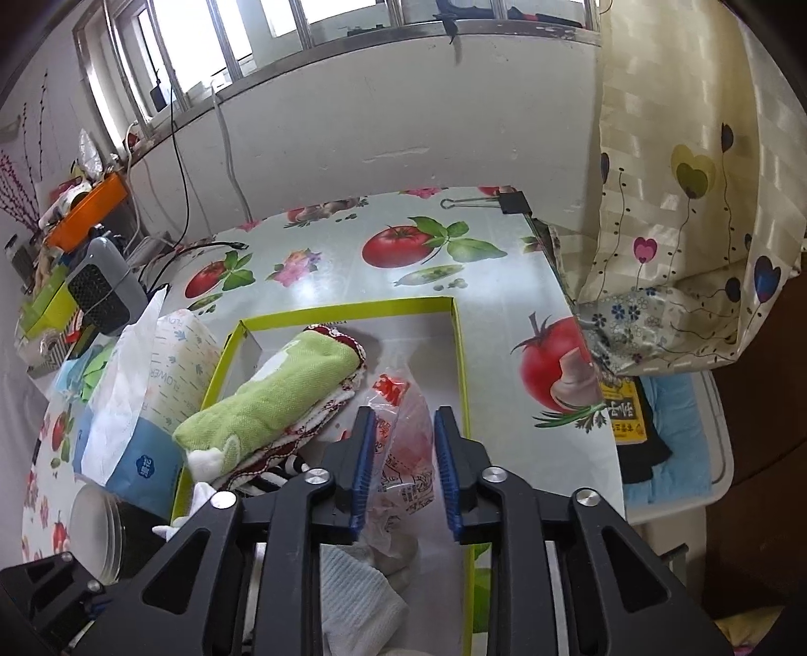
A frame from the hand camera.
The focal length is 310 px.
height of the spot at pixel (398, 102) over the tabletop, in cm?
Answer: 9.8 centimeters
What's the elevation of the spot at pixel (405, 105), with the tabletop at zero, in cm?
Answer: 9.1 centimeters
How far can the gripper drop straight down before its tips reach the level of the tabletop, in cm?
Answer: 3.6 centimeters
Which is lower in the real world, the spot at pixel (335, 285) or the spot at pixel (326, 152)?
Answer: The spot at pixel (335, 285)
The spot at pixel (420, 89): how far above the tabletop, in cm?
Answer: 11.3 centimeters
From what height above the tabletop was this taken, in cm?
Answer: 15.8 centimeters
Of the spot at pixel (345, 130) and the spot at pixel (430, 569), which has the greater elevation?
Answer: The spot at pixel (345, 130)
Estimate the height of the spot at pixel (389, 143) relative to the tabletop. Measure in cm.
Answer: 3.3 centimeters
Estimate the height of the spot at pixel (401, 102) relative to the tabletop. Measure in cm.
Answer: 9.7 centimeters
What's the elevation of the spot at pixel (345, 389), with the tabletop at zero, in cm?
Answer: 2.4 centimeters
